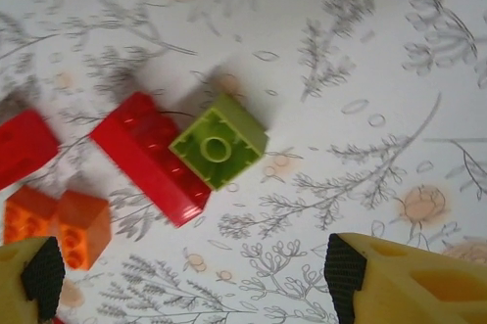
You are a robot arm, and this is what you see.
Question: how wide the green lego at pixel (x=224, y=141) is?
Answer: about 37 millimeters

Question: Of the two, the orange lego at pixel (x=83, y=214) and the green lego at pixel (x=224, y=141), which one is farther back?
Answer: the orange lego

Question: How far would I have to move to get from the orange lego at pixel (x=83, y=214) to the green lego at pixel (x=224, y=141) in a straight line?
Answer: about 106 millimeters

